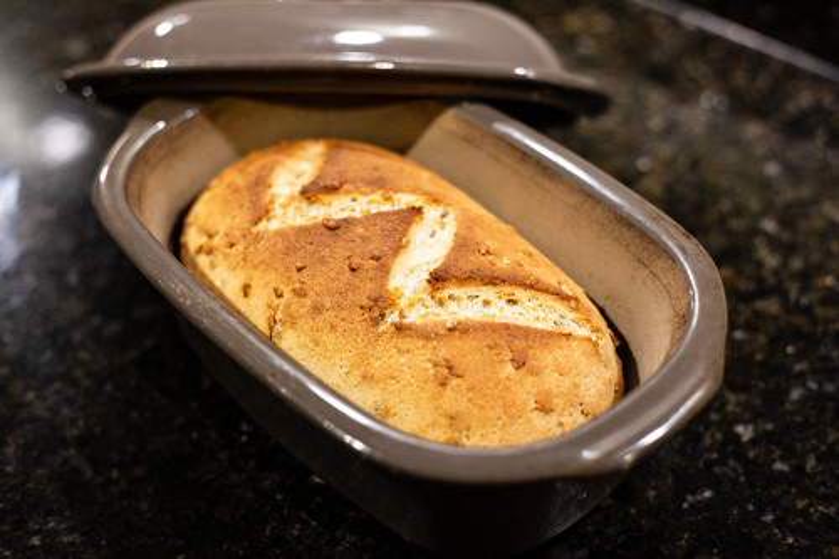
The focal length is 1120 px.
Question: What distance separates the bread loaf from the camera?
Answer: around 50.5 cm

